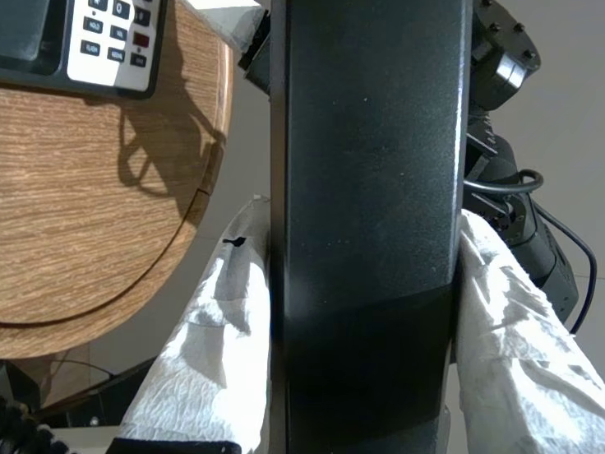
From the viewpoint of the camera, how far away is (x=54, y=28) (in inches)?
11.31

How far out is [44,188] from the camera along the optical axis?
0.329m

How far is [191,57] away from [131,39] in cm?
14.0

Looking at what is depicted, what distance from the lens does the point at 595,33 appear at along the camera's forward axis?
2.588 feet

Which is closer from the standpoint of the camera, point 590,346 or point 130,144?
point 130,144

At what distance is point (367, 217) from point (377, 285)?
0.015 metres

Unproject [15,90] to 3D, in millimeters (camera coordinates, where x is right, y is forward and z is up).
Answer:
(-163, 304, 77)

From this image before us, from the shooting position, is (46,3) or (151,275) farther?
(151,275)

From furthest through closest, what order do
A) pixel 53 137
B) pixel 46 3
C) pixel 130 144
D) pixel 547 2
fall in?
pixel 547 2, pixel 130 144, pixel 53 137, pixel 46 3

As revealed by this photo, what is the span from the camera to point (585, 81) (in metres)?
0.795

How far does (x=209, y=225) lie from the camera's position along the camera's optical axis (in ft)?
3.490

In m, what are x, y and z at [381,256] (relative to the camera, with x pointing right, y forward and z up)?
(0.017, 0.115, -0.006)

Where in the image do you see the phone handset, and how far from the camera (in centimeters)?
[368, 146], 11.3 centimeters

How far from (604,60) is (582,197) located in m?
0.204

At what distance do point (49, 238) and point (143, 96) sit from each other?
114 mm

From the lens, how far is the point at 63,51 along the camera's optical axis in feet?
0.954

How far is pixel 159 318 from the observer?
111.8 centimetres

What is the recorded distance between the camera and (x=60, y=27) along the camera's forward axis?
0.942 feet
